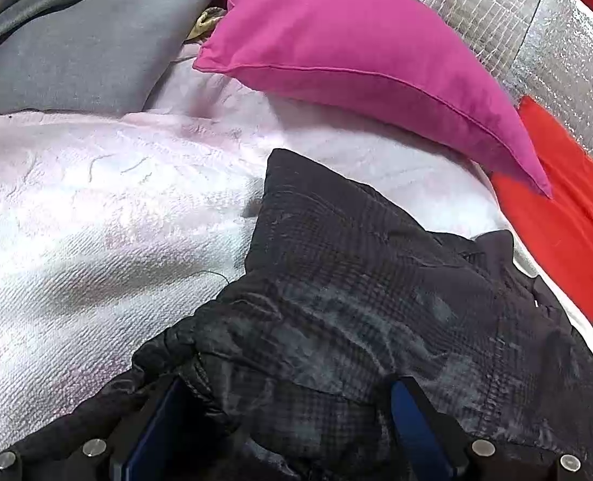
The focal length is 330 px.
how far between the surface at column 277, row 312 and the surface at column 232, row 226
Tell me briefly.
The distance is about 10.4 cm.
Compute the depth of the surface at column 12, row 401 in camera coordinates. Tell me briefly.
Maybe 7.3 cm.
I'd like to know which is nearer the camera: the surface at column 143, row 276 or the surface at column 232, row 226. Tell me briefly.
Closer: the surface at column 143, row 276
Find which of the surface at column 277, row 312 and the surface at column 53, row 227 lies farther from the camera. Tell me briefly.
It's the surface at column 53, row 227.
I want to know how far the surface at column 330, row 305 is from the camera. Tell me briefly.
10.8 cm, roughly.
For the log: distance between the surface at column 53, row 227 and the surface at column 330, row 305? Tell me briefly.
Roughly 14.4 cm in a straight line.
